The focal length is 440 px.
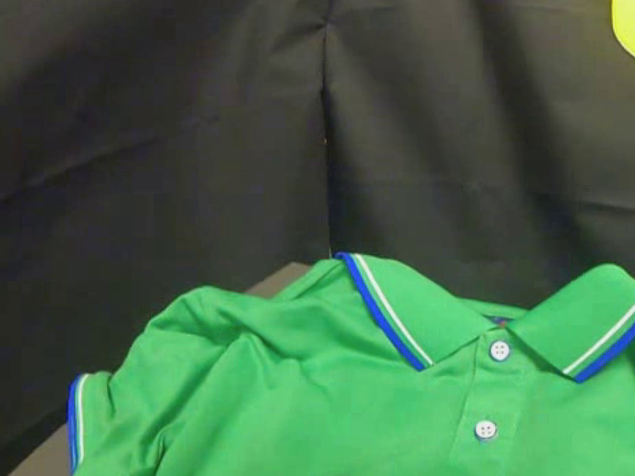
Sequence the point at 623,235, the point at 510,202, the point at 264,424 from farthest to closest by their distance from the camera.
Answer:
the point at 510,202
the point at 623,235
the point at 264,424

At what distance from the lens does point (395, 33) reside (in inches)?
27.28

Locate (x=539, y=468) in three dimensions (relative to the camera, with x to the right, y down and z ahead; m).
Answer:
(0.081, 0.103, 0.133)

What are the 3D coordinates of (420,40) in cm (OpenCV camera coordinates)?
(13.3, -39.5, 67.9)

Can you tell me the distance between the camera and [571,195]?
631mm

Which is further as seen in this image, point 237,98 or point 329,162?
point 329,162

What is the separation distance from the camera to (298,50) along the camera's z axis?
72.3cm

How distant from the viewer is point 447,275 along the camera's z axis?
783mm

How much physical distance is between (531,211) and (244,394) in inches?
24.80

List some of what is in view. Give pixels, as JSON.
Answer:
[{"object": "green polo shirt", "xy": [442, 438]}]

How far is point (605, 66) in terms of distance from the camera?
54.4 cm

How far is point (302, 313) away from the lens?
0.234 m

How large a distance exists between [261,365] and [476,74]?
644mm

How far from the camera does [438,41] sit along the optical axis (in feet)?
2.191

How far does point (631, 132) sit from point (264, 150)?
590 mm

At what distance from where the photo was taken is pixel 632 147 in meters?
0.550

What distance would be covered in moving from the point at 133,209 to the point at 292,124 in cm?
31.4

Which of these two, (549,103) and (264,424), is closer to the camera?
(264,424)
